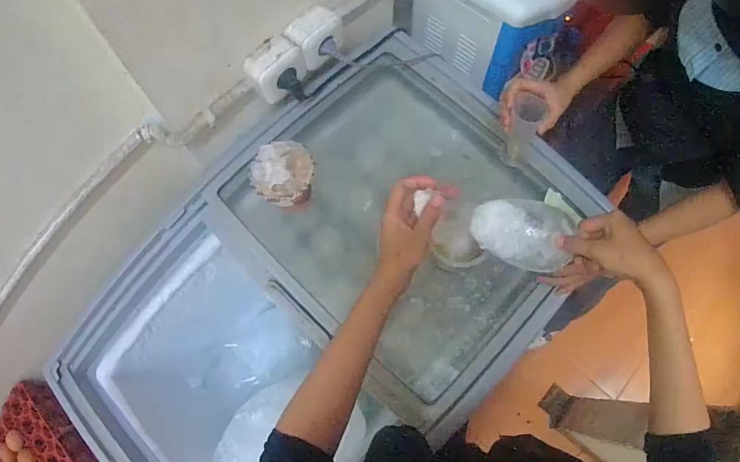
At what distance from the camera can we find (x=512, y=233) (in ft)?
1.724

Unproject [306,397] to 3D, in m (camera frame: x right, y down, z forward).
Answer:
(-0.069, 0.168, 0.431)

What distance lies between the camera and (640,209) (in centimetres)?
79.8

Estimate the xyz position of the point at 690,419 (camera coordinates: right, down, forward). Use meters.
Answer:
(0.307, 0.184, 0.321)

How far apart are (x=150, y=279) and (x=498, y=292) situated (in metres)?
0.572

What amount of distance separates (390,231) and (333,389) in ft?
0.633

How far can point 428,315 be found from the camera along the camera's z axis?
632 mm

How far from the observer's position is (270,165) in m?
0.582

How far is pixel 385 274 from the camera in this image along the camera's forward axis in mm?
503

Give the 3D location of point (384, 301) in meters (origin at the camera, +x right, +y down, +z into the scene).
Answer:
(0.015, 0.079, 0.498)

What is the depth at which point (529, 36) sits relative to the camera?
760 millimetres

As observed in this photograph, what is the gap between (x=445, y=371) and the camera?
61.2 cm

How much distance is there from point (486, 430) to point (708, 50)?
1.231m

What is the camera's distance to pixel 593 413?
4.022 feet

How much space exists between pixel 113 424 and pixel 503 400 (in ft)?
3.770

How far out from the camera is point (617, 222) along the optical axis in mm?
435
